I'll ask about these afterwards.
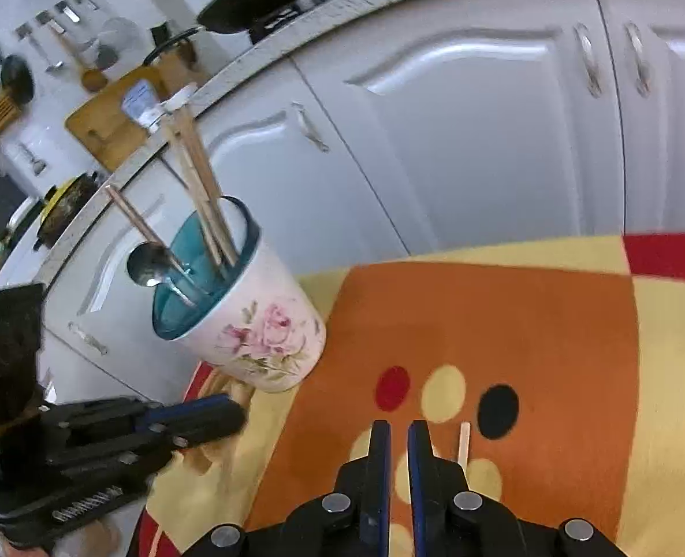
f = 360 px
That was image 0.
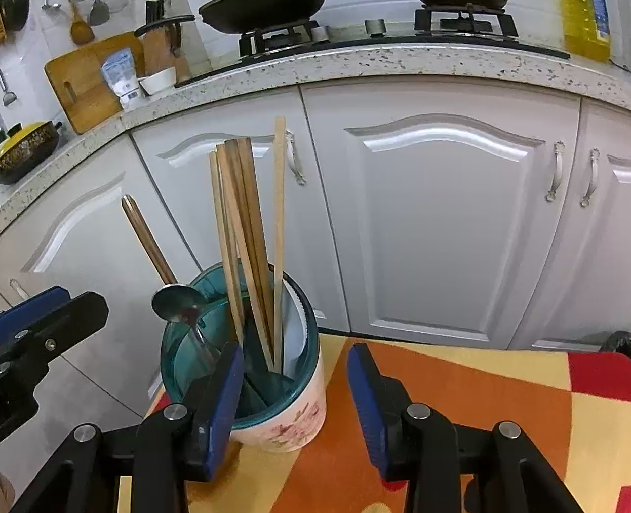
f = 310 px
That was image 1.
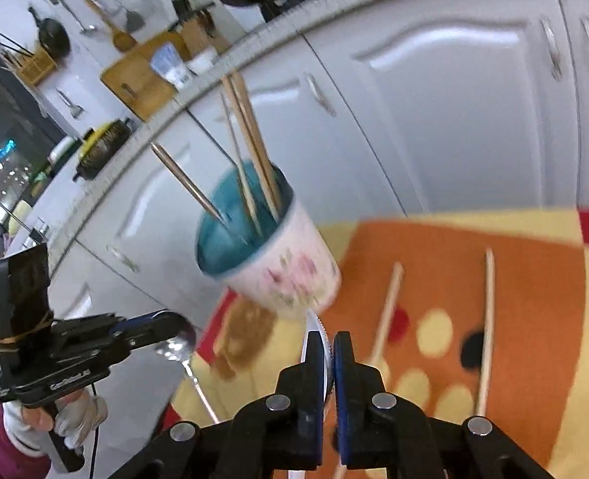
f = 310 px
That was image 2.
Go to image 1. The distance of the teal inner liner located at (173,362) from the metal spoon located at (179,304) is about 0.05m.
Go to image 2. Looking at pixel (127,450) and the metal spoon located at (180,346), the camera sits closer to the metal spoon located at (180,346).
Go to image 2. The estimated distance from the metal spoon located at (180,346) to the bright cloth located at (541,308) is 0.29m.
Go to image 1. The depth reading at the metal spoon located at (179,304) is 0.21m.
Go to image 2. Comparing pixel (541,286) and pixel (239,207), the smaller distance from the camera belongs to pixel (541,286).
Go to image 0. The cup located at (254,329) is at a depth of 0.25m.
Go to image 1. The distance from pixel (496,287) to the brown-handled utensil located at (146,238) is 0.63m.
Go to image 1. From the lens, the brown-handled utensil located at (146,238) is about 0.20m away.
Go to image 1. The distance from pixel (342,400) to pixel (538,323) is 0.59m.
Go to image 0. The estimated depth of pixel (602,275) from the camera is 0.21m.
